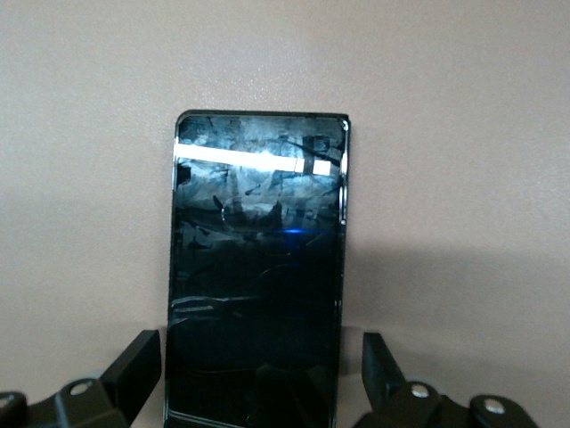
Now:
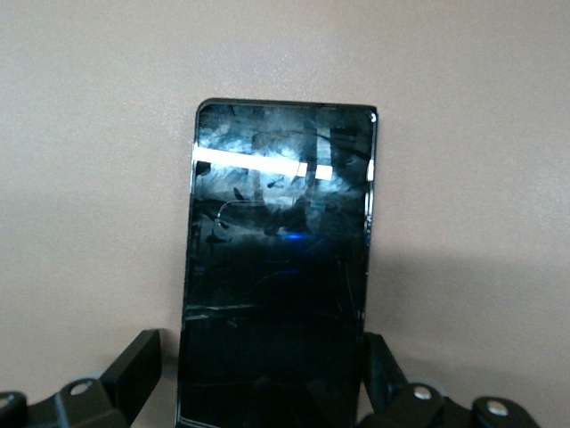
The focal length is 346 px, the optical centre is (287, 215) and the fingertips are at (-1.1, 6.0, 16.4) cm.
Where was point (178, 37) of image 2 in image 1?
[158, 51]
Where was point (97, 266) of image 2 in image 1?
[87, 272]
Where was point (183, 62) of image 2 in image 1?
[163, 75]
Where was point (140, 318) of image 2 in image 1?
[129, 321]
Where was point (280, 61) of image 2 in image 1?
[256, 71]
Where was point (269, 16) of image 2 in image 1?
[245, 28]
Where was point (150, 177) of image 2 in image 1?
[134, 186]
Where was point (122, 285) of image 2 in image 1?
[111, 290]
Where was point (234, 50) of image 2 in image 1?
[212, 62]
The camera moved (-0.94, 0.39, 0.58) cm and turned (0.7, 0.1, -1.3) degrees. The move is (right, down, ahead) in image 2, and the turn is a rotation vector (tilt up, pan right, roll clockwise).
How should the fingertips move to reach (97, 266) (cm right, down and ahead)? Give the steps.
Same point in image 1: (87, 272)
Lens distortion: small
Corrected for the turn = (87, 272) rotated by (-0.7, -0.1, 1.3) degrees = (84, 272)
Disparity in x = 84 - 97 = -13 px
Pixels from centre = 84 - 287 = -203 px
Depth = (focal length · move right - pixels from centre · move ahead) / disparity = (346 · (-0.94) - (-203) · 0.58) / (-13) = (-325.24 - (-117.74)) / (-13) = -207.5 / (-13) = 16.0 cm
Right of the camera = (x - centre x) · depth / focal length = (97 - 287) · 16.0 / 346 = -8.8 cm
Down from the camera = (y - centre y) · depth / focal length = (266 - 215) · 16.0 / 346 = 2.4 cm
From the fingertips = (right, down, depth) - fingertips = (-8.8, 2.4, 16.0) - (-1.1, 6.0, 16.4) = (-7.7, -3.6, -0.4) cm
Between the fingers? no
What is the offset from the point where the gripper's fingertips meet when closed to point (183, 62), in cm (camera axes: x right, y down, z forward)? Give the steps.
Same point in image 1: (163, 75)
Lens distortion: small
Corrected for the turn = (163, 75) rotated by (-0.7, -0.1, 1.3) degrees = (166, 77)
Disparity in x = 166 - 183 = -17 px
Pixels from centre = 166 - 287 = -121 px
Depth = (focal length · move right - pixels from centre · move ahead) / disparity = (346 · (-0.94) - (-121) · 0.58) / (-17) = (-325.24 - (-70.18)) / (-17) = -255.06 / (-17) = 15.0 cm
Right of the camera = (x - centre x) · depth / focal length = (183 - 287) · 15.0 / 346 = -4.5 cm
Down from the camera = (y - centre y) · depth / focal length = (62 - 215) · 15.0 / 346 = -6.6 cm
From the fingertips = (right, down, depth) - fingertips = (-4.5, -6.6, 15.0) - (-1.1, 6.0, 16.4) = (-3.4, -12.6, -1.4) cm
Between the fingers? no
